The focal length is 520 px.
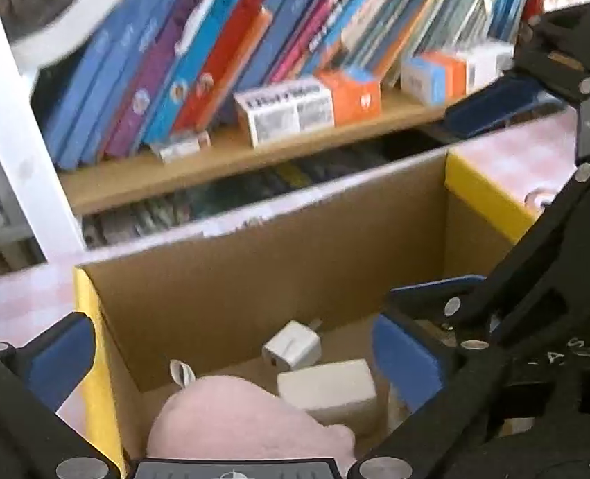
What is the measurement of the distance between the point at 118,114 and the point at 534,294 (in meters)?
0.458

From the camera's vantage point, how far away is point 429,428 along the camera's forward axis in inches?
2.90

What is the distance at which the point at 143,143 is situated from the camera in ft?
1.724

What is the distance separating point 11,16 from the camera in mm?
524

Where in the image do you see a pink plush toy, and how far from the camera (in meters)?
(249, 418), 0.239 meters

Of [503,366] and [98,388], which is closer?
[503,366]

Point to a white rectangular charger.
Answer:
(328, 389)

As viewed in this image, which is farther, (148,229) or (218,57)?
(148,229)

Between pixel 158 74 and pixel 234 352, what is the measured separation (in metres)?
0.297

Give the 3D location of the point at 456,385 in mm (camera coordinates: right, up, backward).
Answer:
(29, -26, -86)

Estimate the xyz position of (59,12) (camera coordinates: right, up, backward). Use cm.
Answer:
(-20.2, 19.7, -38.5)

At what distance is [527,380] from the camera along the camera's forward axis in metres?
0.086

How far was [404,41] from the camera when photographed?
0.541 metres

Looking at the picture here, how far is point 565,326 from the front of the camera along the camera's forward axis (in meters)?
0.124

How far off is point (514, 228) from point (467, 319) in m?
0.132

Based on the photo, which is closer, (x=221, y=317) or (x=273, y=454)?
(x=273, y=454)

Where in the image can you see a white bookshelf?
[254, 61]

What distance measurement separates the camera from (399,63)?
56.4 centimetres

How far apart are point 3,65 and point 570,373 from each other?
41.9 cm

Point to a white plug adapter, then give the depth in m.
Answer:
(294, 344), 0.325 m

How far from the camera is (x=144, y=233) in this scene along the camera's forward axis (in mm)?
542
